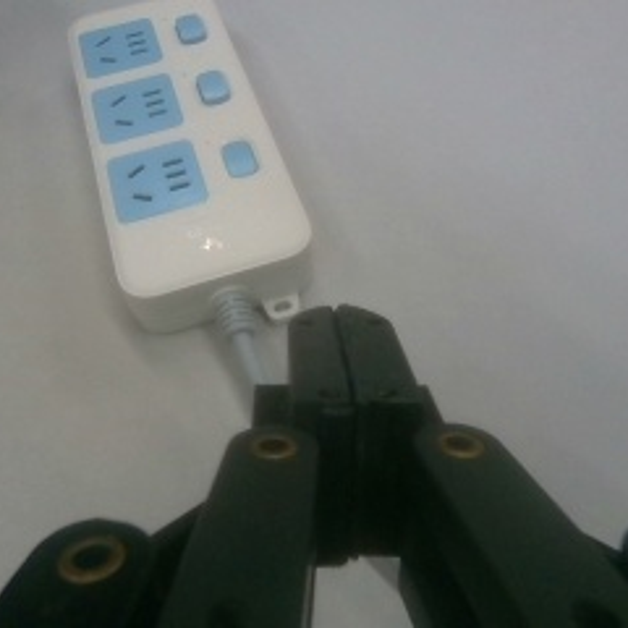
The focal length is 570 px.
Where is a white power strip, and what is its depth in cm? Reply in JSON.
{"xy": [205, 221], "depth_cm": 20.5}
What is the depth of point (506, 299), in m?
0.22
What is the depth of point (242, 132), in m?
0.23
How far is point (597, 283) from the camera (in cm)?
22.0
